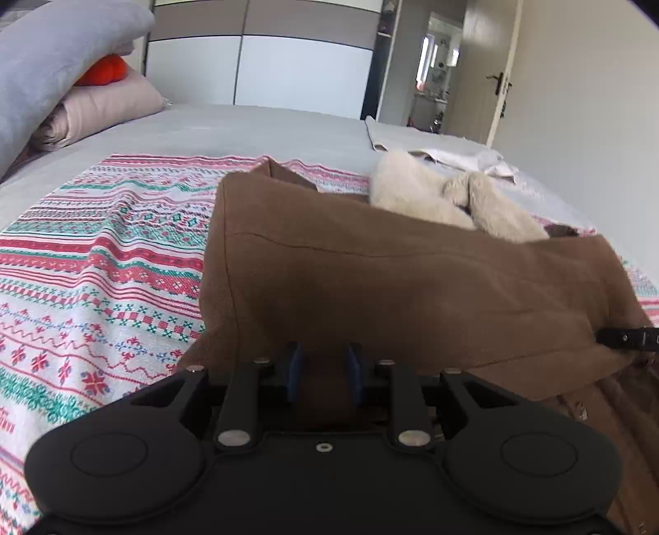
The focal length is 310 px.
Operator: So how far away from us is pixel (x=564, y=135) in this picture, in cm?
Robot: 111.4 cm.
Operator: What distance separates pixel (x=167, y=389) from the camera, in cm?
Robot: 8.3 cm.
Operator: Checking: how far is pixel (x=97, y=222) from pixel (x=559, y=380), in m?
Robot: 0.414 m.
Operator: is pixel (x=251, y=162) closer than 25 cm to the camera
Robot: No.
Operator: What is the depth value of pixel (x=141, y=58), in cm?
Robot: 140.1 cm.
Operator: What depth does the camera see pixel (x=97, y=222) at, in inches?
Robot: 9.7 in.
